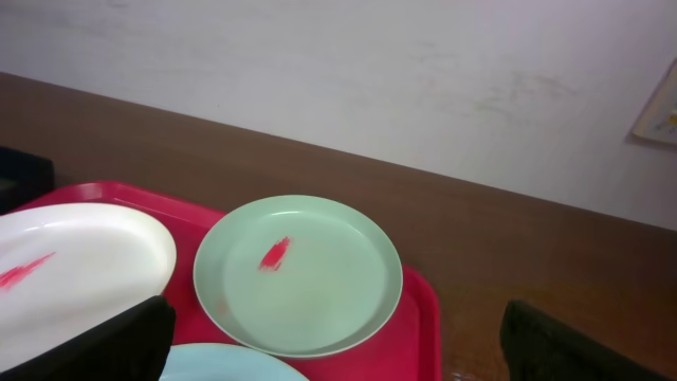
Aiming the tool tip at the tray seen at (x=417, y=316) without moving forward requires 2.9 in right and 6.5 in down.
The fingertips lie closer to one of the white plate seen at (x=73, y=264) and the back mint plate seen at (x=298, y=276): the back mint plate.
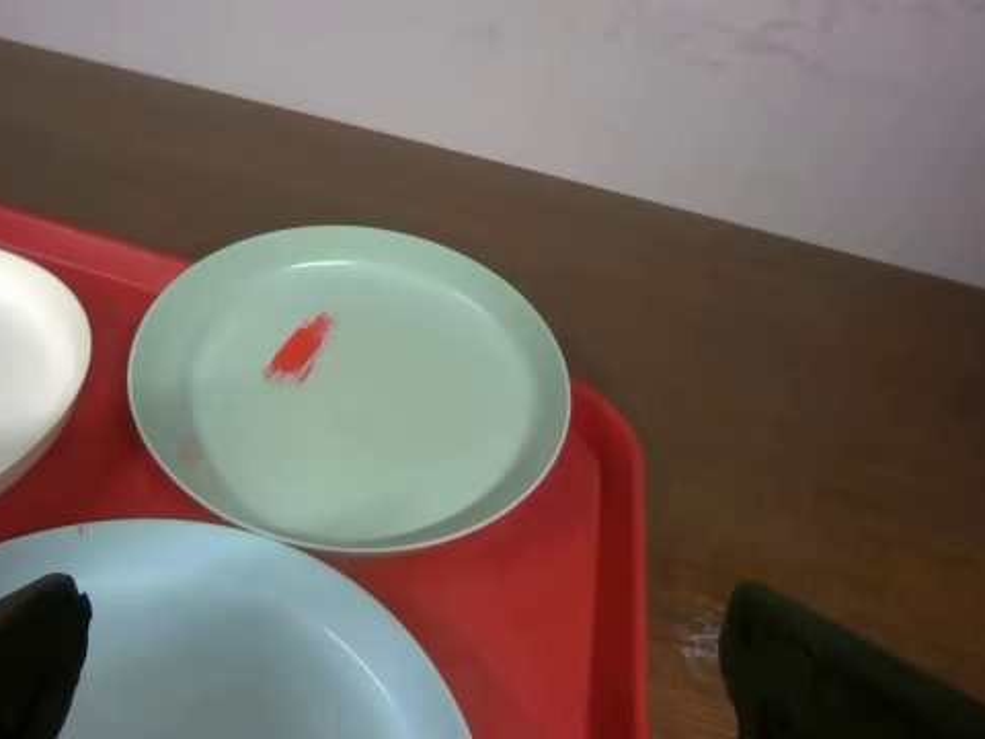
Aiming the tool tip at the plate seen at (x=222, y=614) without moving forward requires 2.3 in left and 3.6 in down.
